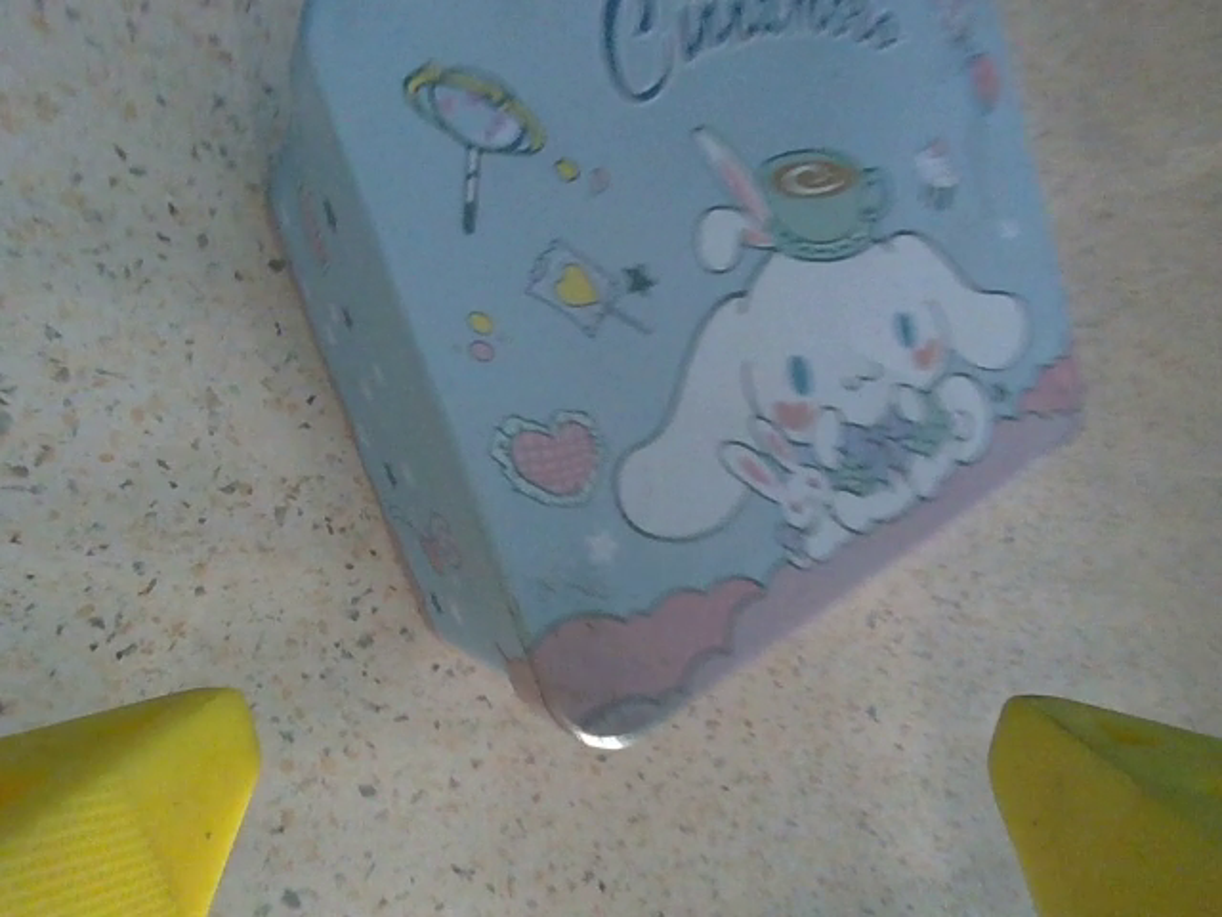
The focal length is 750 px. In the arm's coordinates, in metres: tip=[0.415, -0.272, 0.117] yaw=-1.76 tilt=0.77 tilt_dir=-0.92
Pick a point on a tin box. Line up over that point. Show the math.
Tin box: at (573, 383)
Where the gripper would land: (521, 684)
Gap right in the image ≈ 0.007 m
Gap up in the image ≈ 0.048 m
Image right, in the arm's axes = (cos(yaw), sin(yaw)) = (cos(-1.76), sin(-1.76)) = (-0.188, -0.982)
Image up, in the arm's axes = (-sin(yaw), cos(yaw)) = (0.982, -0.188)
Move = gap right * image right + gap up * image up = 0.007 * (-0.188, -0.982) + 0.048 * (0.982, -0.188) = (0.046, -0.016) m
New position = tip + move = (0.415, -0.272) + (0.046, -0.016) = (0.461, -0.288) m
Distance to move = sqrt(0.046^2 + (-0.016)^2) = 0.049 m
Lined up before moving (within 0.02 m)? 0.049 >= 0.02, so no
